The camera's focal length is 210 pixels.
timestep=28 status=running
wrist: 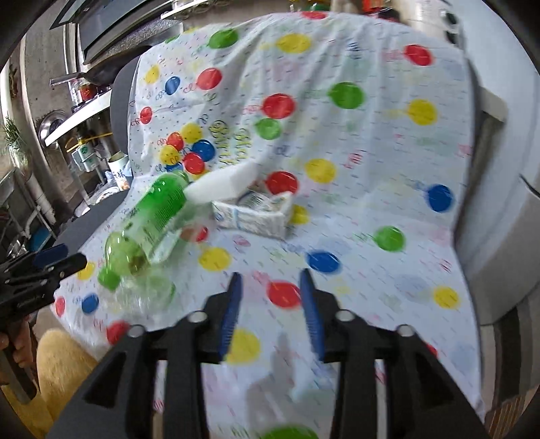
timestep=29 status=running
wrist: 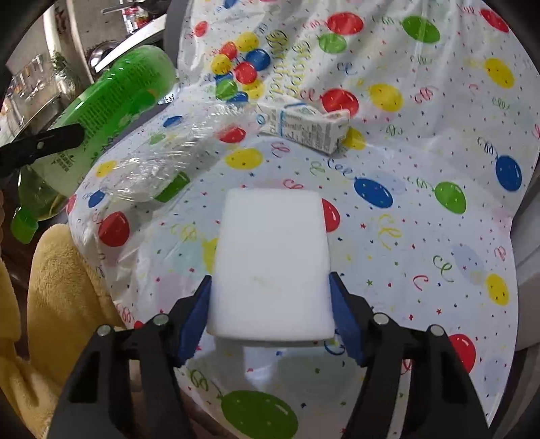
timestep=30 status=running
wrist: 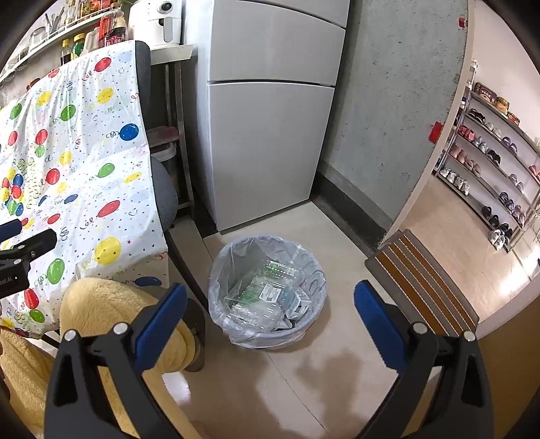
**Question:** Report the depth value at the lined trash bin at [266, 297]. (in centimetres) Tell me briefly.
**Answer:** The depth is 44.1 cm.

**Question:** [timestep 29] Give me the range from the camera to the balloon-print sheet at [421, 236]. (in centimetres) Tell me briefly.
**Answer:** Depth: 15.7 cm.

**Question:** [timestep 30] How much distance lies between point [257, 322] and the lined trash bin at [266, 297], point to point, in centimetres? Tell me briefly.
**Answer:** About 6.3 cm apart.

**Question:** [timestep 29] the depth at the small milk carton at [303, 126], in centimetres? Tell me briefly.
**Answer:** About 20.6 cm from the camera.

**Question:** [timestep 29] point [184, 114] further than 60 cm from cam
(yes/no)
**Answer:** no

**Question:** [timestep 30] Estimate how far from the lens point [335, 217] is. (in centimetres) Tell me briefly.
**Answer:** Looks like 100.2 cm.

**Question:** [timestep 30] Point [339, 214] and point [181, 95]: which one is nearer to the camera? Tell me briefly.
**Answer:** Point [181, 95] is nearer.

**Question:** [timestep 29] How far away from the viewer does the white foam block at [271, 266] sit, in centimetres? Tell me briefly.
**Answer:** 11.6 cm.

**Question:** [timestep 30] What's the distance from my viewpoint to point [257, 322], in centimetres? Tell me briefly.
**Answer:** I'd say 43.0 cm.

